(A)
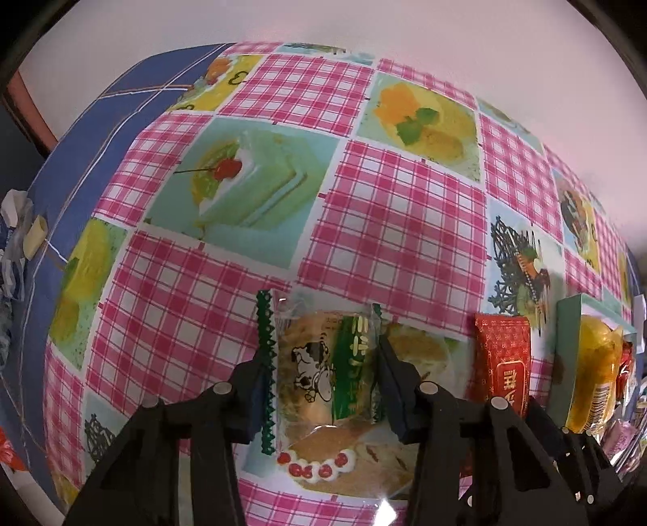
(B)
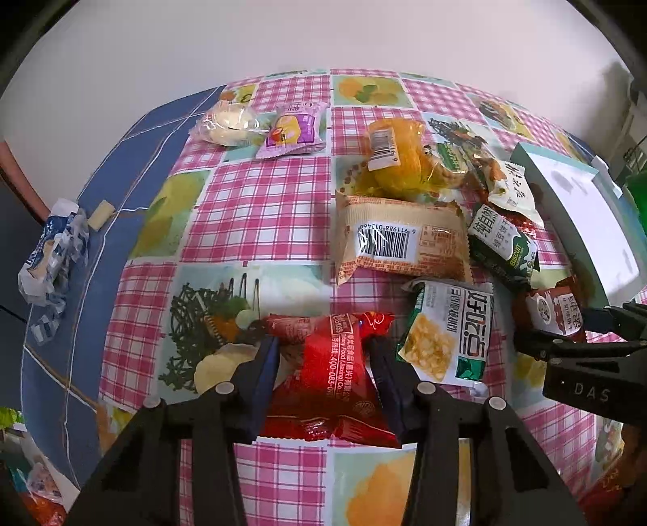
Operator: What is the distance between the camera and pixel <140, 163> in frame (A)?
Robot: 0.156 m
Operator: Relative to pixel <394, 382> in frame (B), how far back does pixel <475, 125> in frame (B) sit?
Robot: 0.188 m
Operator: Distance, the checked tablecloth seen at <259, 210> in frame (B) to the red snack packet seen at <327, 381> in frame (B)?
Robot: 0.157 m
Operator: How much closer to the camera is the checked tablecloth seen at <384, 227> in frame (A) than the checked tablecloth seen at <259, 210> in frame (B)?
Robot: 0.046 m
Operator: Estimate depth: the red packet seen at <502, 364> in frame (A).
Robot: 0.124 m
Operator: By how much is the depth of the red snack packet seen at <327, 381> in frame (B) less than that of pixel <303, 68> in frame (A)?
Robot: 0.107 m
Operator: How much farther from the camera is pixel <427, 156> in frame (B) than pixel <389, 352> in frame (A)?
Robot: 0.101 m
